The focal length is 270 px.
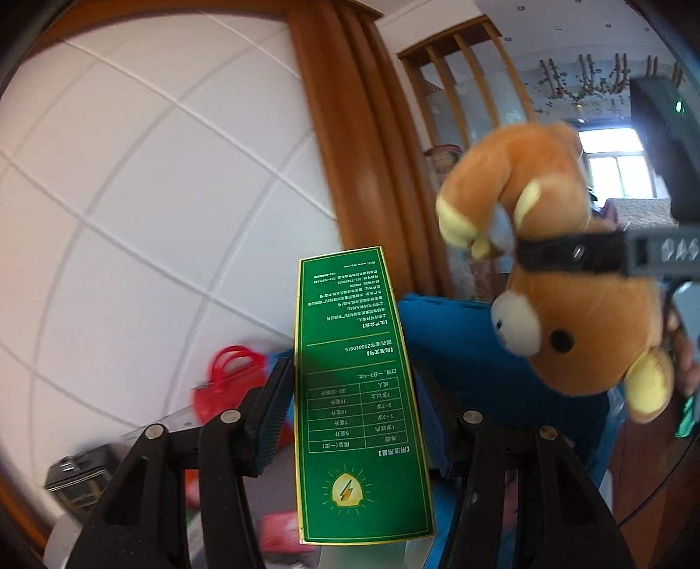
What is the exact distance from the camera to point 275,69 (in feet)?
2.247

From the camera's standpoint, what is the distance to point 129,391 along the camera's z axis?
0.481 m

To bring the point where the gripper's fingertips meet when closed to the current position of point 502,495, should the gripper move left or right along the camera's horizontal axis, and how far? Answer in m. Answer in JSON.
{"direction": "right", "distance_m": 0.037}

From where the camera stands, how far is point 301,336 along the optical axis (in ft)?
0.439

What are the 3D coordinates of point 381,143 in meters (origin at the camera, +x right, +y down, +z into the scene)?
(0.114, -0.536, 0.832)

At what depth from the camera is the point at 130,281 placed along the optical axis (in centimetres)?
49.5

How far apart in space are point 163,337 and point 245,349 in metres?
0.221

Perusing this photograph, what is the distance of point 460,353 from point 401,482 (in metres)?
0.542

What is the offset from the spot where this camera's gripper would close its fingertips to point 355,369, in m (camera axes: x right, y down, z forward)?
(0.003, -0.003, -0.014)

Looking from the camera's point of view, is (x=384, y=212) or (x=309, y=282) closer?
(x=309, y=282)

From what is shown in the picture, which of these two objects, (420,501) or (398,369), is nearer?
(420,501)

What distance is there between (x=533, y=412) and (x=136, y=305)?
3.008ft

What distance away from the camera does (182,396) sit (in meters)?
0.579

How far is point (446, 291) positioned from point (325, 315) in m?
1.035

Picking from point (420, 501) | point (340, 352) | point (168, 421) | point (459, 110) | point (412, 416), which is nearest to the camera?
point (420, 501)

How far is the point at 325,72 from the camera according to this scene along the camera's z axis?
0.705 m

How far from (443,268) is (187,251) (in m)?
0.929

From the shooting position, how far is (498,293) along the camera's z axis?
1410mm

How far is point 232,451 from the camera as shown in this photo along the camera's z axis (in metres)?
0.064

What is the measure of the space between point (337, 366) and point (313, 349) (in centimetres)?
1.6

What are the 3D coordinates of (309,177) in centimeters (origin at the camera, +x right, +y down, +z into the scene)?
(-13.0, -38.9, 81.7)

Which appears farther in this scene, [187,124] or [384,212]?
[384,212]

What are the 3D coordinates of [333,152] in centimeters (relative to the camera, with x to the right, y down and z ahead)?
(-4.7, -44.3, 74.6)

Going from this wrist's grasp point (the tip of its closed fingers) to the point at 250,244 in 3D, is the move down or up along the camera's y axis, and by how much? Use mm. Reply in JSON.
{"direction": "up", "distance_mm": 180}

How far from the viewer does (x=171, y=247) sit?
564 mm

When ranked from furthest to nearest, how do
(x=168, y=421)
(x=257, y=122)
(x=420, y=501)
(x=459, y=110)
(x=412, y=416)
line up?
(x=459, y=110), (x=257, y=122), (x=168, y=421), (x=412, y=416), (x=420, y=501)

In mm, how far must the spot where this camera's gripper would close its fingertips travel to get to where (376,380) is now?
23
